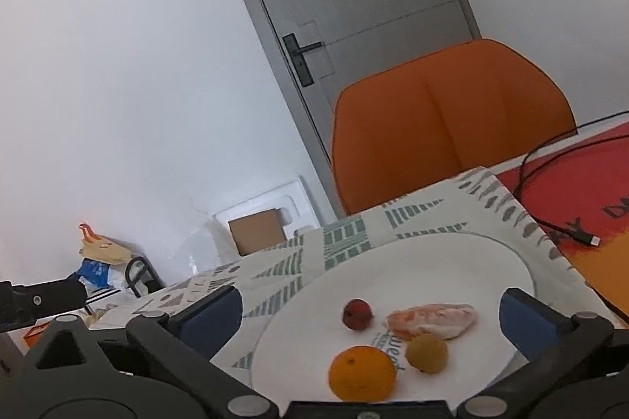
Question: Given the smooth tan round fruit at (x=427, y=352) and the white plate, return the one closer to the camera.
Answer: smooth tan round fruit

Question: Give me the width of the smooth tan round fruit at (x=427, y=352), please. Answer in cm. Digits only.
Answer: 2.7

Question: Which sits further from the lens, the bigger orange or the dark red fruit at (x=358, y=313)?
Answer: dark red fruit

Question: How distant is the bigger orange at (x=361, y=374) from the smooth tan round fruit at (x=427, y=352) (cm)? Digits only.
Answer: 4.4

